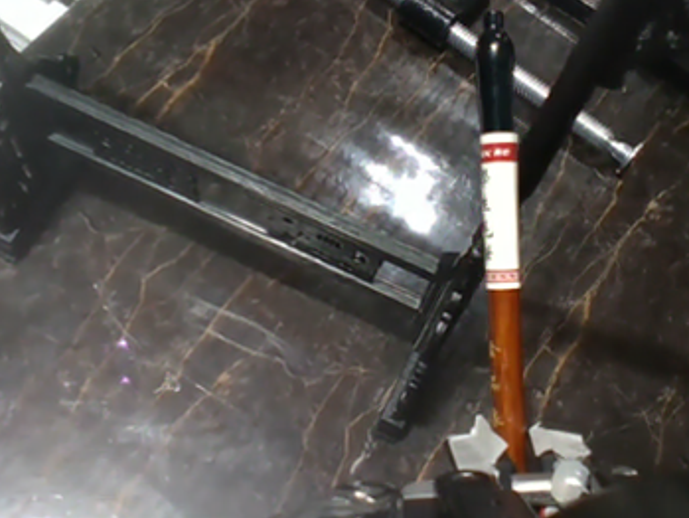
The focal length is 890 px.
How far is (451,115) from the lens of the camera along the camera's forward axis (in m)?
0.597

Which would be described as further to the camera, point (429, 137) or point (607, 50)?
point (429, 137)

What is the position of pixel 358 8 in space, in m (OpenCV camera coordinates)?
(0.010, -0.175, 0.625)

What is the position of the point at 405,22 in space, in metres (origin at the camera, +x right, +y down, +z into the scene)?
(0.042, -0.164, 0.619)

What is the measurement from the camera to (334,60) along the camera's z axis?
0.606 meters

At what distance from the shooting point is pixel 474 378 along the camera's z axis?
20.51 inches

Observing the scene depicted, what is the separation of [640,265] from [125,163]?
0.320 m

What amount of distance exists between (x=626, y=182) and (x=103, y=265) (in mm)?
337

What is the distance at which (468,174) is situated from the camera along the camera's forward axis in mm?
580

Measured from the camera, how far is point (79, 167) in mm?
548

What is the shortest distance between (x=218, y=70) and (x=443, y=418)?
0.888 ft

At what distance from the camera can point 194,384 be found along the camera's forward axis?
50.6 cm

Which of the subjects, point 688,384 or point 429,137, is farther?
point 429,137

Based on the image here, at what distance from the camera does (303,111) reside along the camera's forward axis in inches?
23.10

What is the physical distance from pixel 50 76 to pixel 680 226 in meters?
0.393

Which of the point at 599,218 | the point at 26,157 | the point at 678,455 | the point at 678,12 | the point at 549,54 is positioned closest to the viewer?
the point at 678,12

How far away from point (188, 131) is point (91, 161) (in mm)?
109

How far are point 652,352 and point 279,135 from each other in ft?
0.882

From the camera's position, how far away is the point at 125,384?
0.502 meters

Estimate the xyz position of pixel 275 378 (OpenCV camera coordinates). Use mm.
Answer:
(-39, 68, 511)

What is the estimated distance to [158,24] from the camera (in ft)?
1.980

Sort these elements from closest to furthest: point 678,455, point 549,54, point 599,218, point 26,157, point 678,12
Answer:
point 678,12 → point 26,157 → point 678,455 → point 599,218 → point 549,54

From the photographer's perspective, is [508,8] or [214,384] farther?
[508,8]
